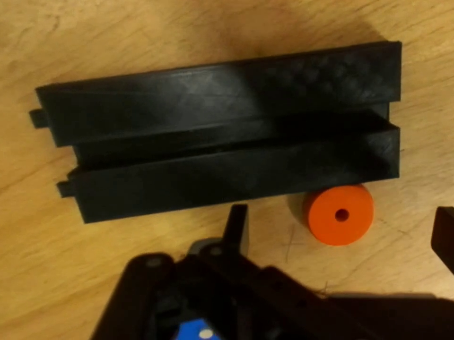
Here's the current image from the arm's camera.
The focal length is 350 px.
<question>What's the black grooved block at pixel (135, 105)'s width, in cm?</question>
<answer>Around 2.4 cm</answer>
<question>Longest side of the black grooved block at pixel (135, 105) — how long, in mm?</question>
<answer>Around 149 mm</answer>
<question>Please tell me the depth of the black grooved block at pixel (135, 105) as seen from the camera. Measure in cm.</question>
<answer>Around 14.4 cm</answer>
